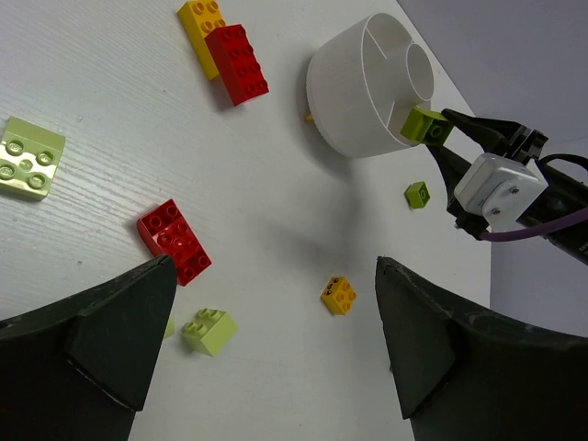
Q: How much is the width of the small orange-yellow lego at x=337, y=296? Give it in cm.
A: Maybe 3.7 centimeters.
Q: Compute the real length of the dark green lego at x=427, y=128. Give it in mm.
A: 51 millimeters end to end.
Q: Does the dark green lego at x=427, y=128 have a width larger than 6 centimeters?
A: no
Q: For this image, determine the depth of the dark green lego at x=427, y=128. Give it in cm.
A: About 38.2 centimeters.
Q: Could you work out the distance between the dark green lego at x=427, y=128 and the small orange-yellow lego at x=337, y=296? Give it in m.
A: It comes to 0.208 meters.
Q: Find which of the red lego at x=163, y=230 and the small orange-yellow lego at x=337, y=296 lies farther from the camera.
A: The small orange-yellow lego, by depth.
